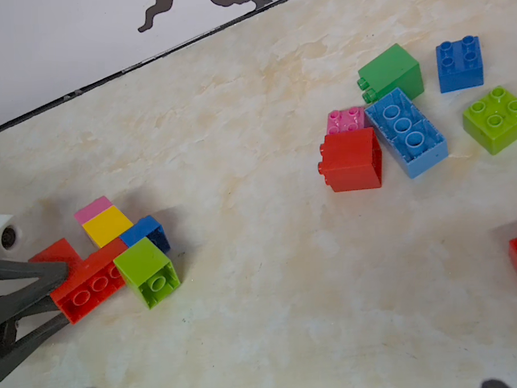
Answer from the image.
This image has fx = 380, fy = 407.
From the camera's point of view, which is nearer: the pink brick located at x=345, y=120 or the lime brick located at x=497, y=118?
The lime brick.

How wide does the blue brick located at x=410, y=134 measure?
3.5 centimetres.

